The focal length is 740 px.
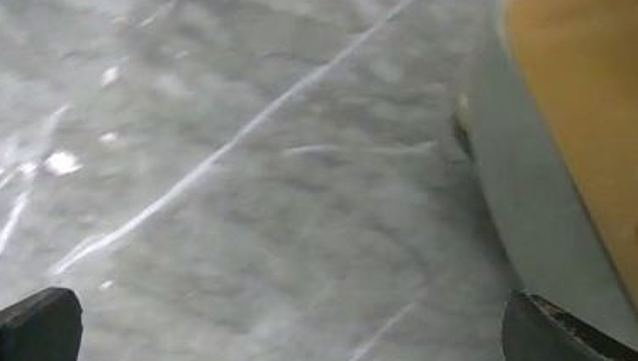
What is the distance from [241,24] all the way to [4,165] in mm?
79

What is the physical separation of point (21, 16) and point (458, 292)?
0.505 feet

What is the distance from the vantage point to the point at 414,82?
22.4 centimetres

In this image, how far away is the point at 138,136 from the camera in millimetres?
215

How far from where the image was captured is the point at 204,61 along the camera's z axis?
21.5cm

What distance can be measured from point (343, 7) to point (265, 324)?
99mm

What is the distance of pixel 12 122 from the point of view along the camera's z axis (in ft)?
0.69

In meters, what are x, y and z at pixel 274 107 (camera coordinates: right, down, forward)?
(-0.013, -0.021, 0.219)

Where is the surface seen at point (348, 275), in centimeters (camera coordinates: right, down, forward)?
(0.9, 3.0, 22.9)

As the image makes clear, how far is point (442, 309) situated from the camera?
234 mm

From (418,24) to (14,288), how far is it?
0.469 ft

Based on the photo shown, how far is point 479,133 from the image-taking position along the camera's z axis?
8.89 inches

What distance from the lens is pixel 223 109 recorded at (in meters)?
0.22

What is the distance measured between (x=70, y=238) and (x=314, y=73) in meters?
0.09

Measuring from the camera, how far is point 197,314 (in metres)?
0.22

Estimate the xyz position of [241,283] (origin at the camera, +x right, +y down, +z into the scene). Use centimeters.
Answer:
(-2.4, 3.2, 22.4)

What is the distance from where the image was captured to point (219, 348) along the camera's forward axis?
0.23 metres

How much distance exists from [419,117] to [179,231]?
0.08 m
